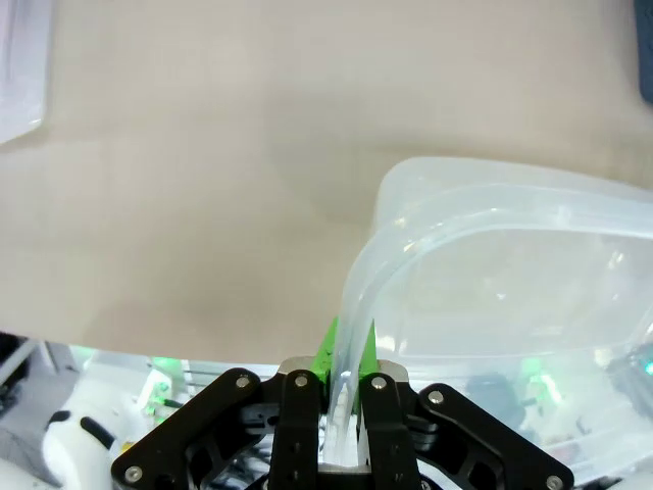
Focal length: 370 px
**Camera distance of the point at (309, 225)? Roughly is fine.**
33 centimetres from the camera.

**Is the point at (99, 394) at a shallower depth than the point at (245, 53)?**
nope

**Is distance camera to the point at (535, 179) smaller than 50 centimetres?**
yep

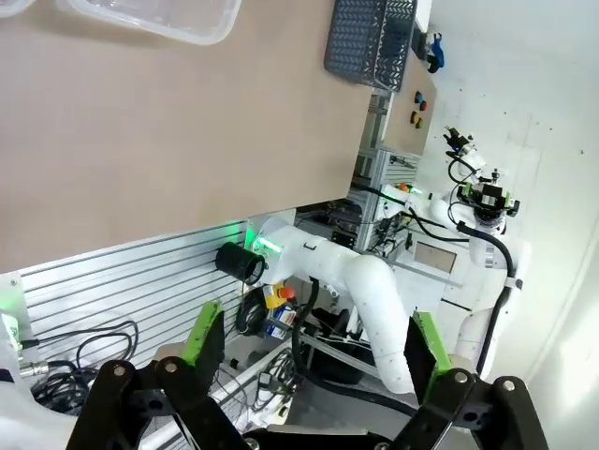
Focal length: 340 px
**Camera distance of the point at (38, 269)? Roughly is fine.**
44 centimetres from the camera.

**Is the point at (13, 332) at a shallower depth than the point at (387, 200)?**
yep

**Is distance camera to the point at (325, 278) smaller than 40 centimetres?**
nope

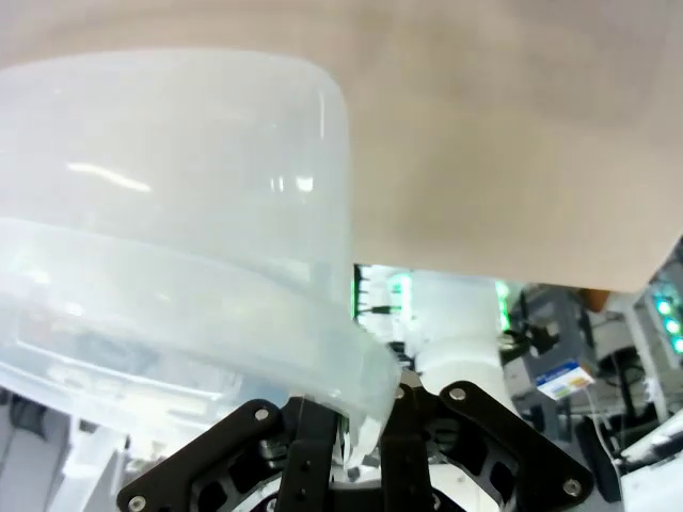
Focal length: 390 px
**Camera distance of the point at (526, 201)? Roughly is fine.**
30 centimetres from the camera.

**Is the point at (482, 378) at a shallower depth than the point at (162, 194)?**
nope

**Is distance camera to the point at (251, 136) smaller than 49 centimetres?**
yep

